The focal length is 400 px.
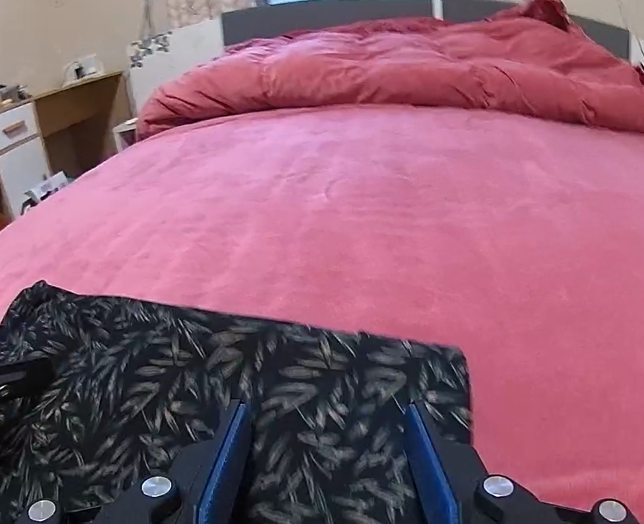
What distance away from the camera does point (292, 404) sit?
0.130 meters

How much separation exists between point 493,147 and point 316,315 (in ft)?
1.553

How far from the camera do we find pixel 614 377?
17.3 centimetres

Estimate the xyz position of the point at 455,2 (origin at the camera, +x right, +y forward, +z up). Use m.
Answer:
(0.542, 1.355, 1.107)

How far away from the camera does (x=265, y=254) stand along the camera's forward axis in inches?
12.57

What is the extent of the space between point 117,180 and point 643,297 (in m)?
0.713

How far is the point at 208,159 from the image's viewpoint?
613 mm

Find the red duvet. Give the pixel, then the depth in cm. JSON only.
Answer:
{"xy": [426, 67], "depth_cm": 89.6}

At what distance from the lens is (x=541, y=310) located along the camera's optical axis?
0.230 meters

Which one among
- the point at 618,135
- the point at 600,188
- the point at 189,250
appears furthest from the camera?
the point at 618,135

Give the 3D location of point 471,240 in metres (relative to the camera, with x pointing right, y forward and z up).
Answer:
(0.122, 0.314, 0.020)

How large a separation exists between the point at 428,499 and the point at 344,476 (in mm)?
35

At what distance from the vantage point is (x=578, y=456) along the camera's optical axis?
138 mm

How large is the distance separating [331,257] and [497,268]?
126 millimetres

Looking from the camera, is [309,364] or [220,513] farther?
[309,364]

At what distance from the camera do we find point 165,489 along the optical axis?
2.71 inches

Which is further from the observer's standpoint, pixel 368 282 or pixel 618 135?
pixel 618 135

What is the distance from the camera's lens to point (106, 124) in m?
1.931
